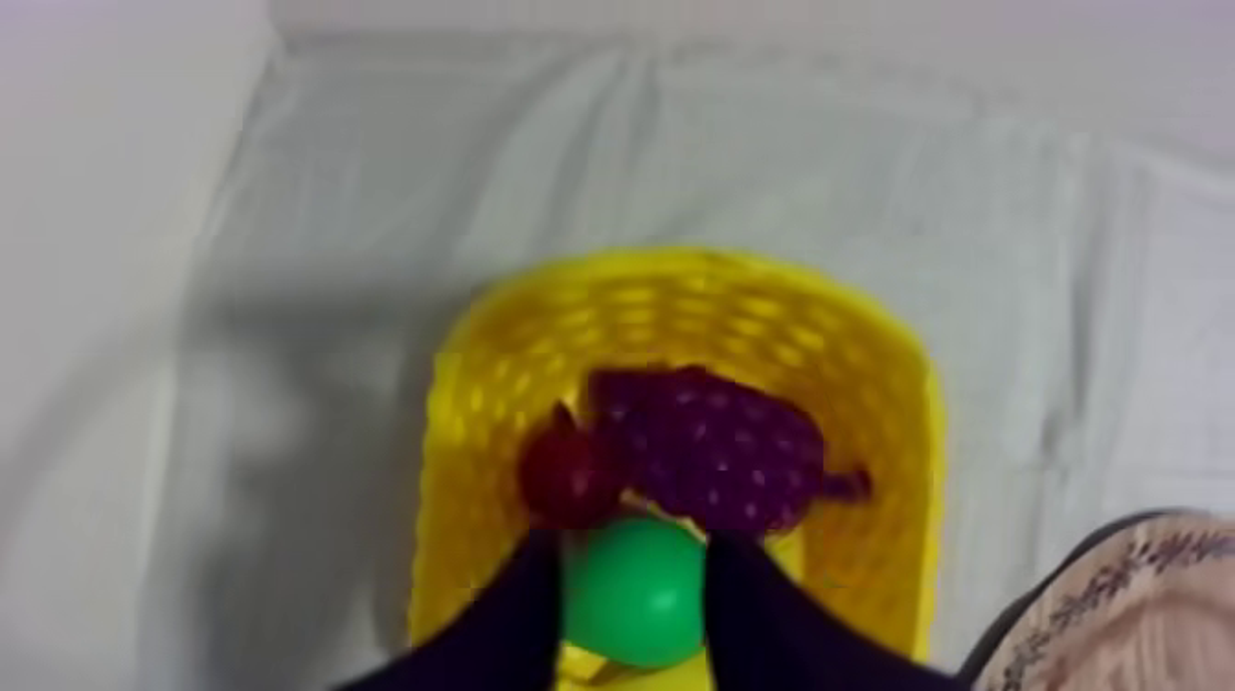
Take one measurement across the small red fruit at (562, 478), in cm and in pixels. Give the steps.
Physical size ≈ 4.4 cm
Edge pixels: (529, 508), (597, 448)
Size in pixels = √((597 − 529)² + (508 − 448)²) = 91 px
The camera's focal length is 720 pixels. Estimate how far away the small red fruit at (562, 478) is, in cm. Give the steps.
Depth = focal length × physical size ÷ size in pixels = 720 × 4.4 ÷ 91 = 34.8 cm
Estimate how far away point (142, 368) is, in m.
0.369
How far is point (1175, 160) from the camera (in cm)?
40.8
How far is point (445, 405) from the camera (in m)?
0.268
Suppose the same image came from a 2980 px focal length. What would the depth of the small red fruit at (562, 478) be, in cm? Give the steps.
Depth = focal length × physical size ÷ size in pixels = 2980 × 4.4 ÷ 91 = 144.1 cm
